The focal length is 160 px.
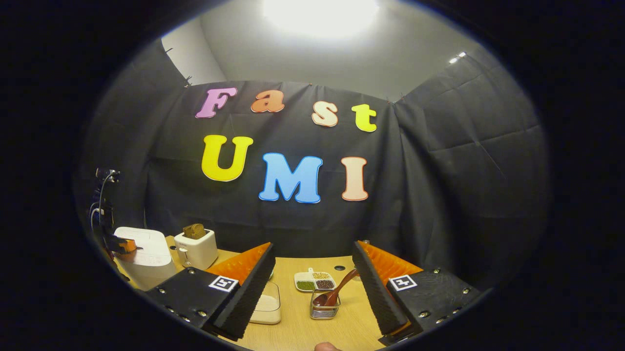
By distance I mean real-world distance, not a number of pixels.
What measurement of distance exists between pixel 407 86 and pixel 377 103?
61.02 inches

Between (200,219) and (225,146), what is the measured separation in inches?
20.32

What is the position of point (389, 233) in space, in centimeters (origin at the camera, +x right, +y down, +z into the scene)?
(45.6, 37.9, 81.1)

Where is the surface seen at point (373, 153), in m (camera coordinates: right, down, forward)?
(0.412, -0.191, 1.016)

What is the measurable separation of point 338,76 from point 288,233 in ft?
8.234

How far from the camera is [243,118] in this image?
2.888 feet

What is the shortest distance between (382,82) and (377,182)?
7.004 ft

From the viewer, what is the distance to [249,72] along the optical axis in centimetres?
186.1

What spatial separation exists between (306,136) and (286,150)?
0.173 meters

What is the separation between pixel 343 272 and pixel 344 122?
1051mm

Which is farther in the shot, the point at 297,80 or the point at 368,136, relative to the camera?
the point at 297,80

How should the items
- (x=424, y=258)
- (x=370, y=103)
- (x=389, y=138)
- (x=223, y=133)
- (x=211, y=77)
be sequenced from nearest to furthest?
(x=424, y=258)
(x=223, y=133)
(x=389, y=138)
(x=370, y=103)
(x=211, y=77)

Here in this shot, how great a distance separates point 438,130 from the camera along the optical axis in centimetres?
71.0

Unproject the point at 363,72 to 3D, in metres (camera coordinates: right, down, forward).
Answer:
(0.754, -1.839, 1.800)

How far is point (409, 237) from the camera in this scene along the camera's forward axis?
0.697 metres

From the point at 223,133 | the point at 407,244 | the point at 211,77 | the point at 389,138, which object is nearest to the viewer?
the point at 407,244

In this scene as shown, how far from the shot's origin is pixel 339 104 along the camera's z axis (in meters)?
1.092

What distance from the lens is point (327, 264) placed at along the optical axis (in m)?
0.683

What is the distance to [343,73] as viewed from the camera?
6.204ft

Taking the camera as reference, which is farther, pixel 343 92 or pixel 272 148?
pixel 343 92

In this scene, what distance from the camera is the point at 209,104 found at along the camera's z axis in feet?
2.662

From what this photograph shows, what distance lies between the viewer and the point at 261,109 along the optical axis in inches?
36.44

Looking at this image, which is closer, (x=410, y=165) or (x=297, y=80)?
(x=410, y=165)
